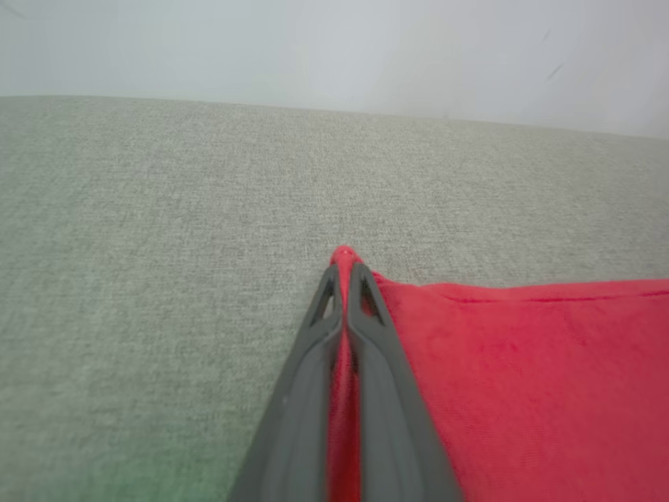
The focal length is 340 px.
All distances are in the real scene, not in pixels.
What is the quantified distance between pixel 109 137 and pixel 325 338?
0.167 m

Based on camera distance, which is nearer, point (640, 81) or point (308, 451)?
point (308, 451)

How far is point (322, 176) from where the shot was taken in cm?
16.0

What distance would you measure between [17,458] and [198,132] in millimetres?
155

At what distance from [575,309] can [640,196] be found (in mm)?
125

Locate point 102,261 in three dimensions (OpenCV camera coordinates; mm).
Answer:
(-78, 3, 113)

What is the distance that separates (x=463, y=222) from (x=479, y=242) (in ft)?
0.041

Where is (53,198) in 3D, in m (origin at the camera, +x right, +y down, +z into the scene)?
(-0.112, -0.021, 0.132)

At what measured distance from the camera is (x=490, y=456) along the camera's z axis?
8.2cm

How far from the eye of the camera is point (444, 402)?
90 mm

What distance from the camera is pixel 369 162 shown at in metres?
0.175

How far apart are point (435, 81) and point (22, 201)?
0.375 meters

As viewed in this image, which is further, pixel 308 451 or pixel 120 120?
pixel 120 120

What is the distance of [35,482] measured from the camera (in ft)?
0.236

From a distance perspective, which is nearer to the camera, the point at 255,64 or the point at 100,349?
the point at 100,349

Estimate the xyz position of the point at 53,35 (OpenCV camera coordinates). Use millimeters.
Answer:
(-258, -197, 293)

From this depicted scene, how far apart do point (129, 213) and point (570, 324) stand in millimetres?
164

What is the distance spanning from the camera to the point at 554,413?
0.090 m

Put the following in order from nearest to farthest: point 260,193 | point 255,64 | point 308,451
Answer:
point 308,451 → point 260,193 → point 255,64

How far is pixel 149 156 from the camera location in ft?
0.523

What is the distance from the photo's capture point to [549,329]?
10.9 centimetres

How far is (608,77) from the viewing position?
0.388 m

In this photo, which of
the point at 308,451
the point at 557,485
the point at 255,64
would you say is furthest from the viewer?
the point at 255,64
